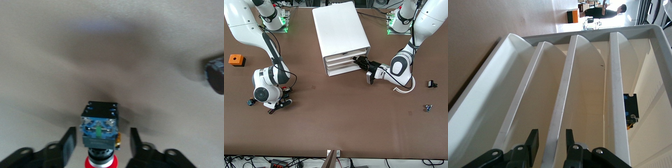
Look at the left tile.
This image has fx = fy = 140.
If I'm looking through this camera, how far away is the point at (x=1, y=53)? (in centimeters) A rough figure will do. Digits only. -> 13
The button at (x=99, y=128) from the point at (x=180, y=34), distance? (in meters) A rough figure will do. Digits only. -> 0.11
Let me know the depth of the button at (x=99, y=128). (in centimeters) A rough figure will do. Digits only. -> 13
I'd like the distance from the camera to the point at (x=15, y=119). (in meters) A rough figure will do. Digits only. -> 0.17
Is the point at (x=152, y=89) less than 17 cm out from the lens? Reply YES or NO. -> YES
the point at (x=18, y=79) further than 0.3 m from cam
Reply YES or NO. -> NO
